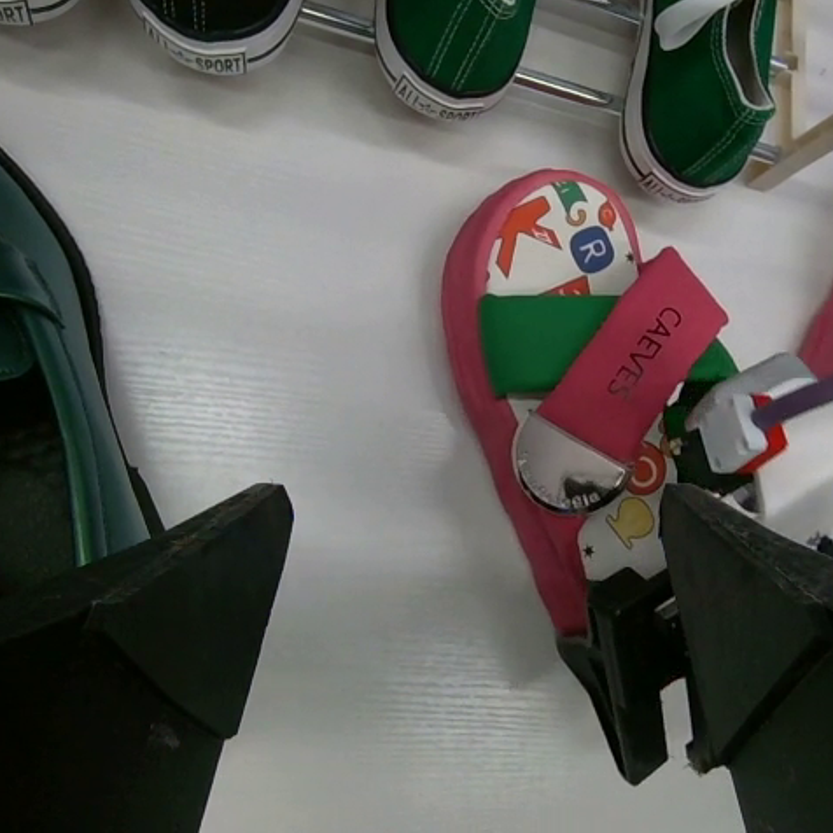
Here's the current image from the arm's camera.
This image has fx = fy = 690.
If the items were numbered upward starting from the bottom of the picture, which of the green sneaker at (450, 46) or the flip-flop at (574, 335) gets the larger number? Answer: The green sneaker.
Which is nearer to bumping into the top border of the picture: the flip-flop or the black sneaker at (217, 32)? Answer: The black sneaker.
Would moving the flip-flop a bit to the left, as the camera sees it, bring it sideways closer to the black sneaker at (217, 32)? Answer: Yes.
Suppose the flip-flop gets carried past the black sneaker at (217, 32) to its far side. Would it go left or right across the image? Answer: Left.
